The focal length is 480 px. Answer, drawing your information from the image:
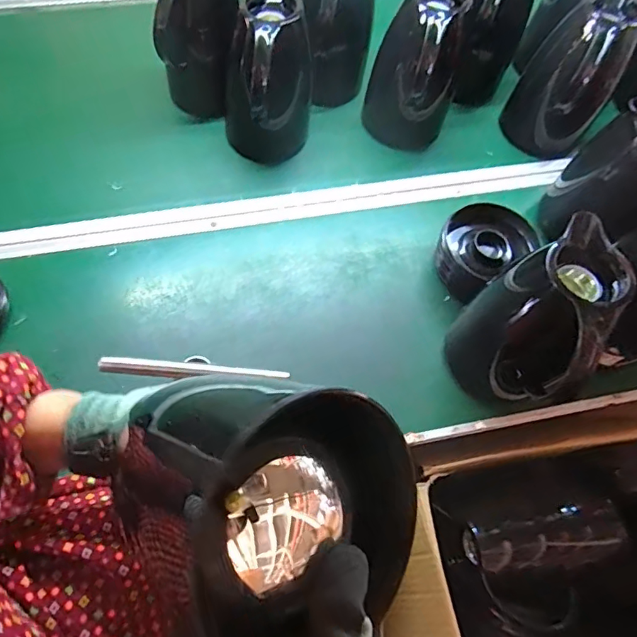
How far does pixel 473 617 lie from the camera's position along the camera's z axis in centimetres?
58.2

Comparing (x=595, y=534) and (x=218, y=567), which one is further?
(x=595, y=534)

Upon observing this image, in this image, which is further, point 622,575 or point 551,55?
point 551,55

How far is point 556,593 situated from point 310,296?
1.501ft

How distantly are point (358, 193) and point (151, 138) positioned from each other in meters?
0.33

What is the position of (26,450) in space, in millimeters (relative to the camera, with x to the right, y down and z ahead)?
(-217, 98, 339)

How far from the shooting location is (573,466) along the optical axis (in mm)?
676

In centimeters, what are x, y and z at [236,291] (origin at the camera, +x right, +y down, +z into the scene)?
(-11.0, -3.6, 62.7)

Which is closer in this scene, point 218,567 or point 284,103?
point 218,567

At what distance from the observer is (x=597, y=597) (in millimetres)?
662

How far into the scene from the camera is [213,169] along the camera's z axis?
0.70 m

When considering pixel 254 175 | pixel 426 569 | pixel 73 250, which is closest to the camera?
pixel 426 569

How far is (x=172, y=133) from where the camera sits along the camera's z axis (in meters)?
0.75

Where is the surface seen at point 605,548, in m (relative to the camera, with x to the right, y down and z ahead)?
(0.348, 0.282, 0.626)

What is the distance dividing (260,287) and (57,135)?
0.44 meters

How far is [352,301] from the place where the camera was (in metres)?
0.64

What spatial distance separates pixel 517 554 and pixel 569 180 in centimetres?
48.8

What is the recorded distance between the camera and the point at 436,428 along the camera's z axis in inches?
22.58

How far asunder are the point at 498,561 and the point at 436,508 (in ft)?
0.28

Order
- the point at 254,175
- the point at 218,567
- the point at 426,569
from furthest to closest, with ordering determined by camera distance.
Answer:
the point at 254,175 → the point at 426,569 → the point at 218,567

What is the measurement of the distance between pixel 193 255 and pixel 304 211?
0.573ft

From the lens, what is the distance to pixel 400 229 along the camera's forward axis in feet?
2.30

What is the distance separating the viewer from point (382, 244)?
68.2 cm
